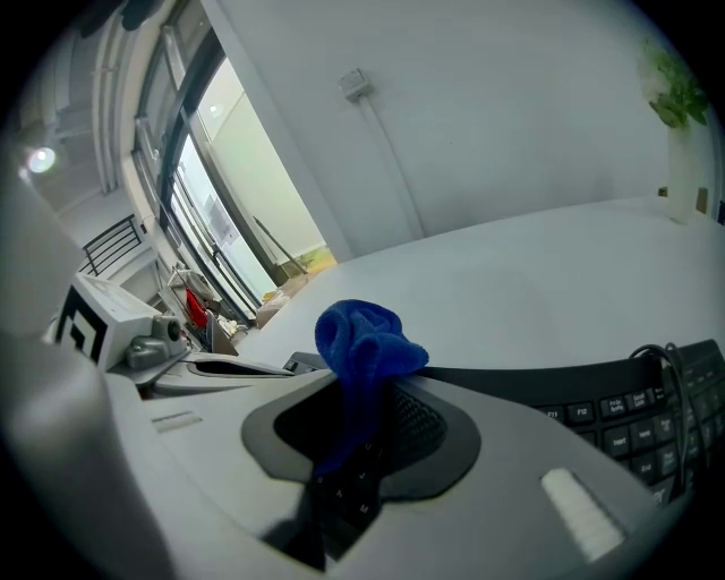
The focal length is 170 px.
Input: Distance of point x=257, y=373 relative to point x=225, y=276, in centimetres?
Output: About 242.6 centimetres.
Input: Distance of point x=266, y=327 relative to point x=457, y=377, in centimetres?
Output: About 43.2 centimetres.
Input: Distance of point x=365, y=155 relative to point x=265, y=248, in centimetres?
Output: About 126.0 centimetres.
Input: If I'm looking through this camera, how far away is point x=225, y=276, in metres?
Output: Estimated at 1.840 metres.
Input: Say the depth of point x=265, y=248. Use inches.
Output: That's 53.7 inches.
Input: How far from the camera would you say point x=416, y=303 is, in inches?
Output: 9.2 inches or so.
